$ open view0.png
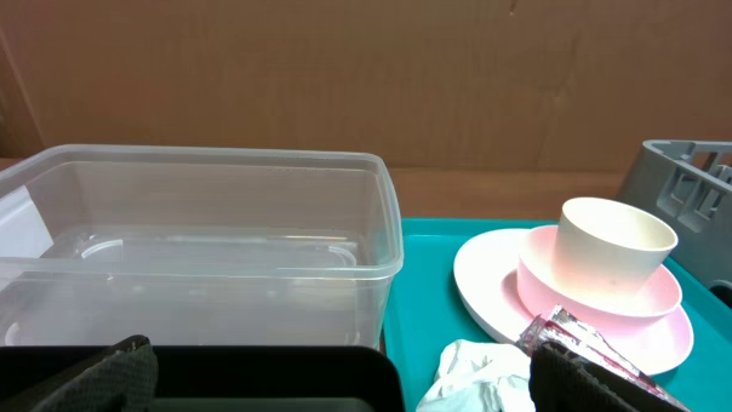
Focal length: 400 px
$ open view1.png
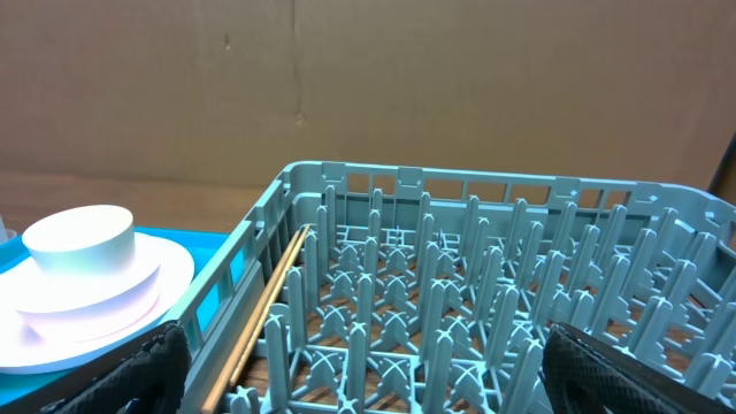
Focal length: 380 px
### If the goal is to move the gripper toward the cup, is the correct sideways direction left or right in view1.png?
left

